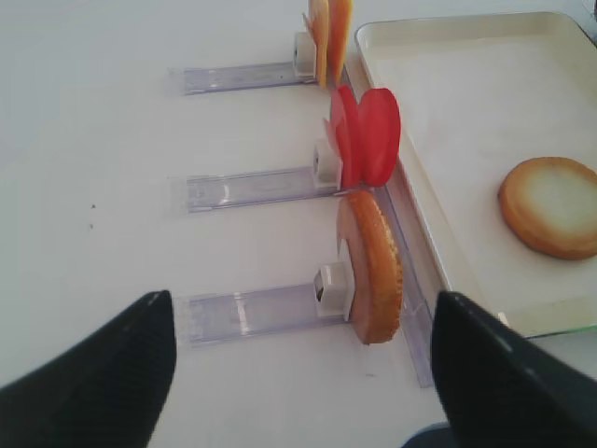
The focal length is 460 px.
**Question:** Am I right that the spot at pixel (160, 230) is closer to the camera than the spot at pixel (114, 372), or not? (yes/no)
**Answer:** No

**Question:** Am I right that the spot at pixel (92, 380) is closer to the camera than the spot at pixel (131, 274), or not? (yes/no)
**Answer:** Yes

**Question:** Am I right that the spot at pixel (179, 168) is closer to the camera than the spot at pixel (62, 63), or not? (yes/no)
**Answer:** Yes

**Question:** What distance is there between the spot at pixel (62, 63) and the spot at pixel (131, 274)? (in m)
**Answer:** About 0.247 meters

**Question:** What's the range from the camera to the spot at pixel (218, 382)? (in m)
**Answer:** About 0.270 meters

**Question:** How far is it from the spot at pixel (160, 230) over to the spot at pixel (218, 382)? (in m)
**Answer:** About 0.116 meters

